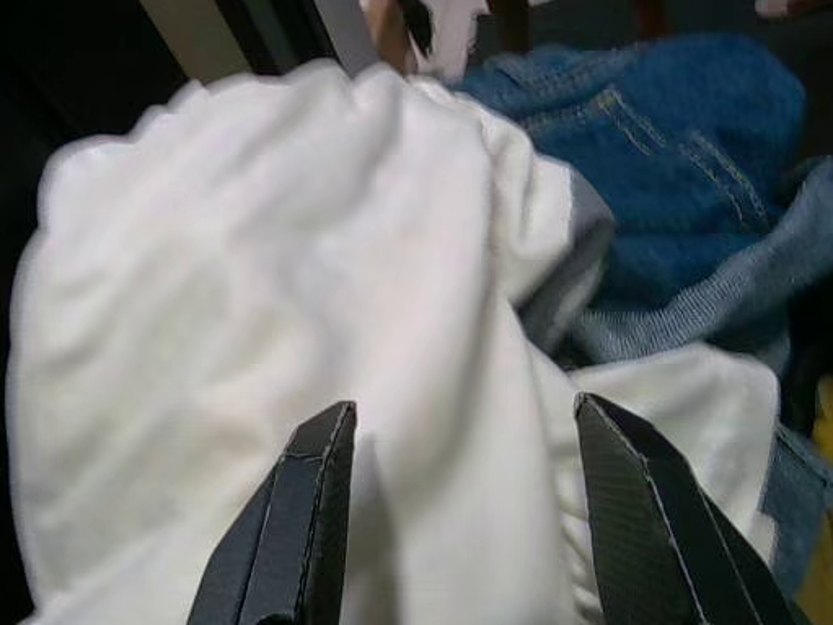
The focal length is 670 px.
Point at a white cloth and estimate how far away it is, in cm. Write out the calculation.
Position in the image: (299, 243)
Edge pixels: (10, 397), (775, 397)
Size in the image = 775 - 10 = 765 px
Actual size ~ 19.6 cm
Depth = focal length * actual size / size in the image = 670 * 19.6 / 765 = 17.2 cm
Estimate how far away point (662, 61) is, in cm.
23.2
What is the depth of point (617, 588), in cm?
9.1
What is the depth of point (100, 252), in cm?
17.7
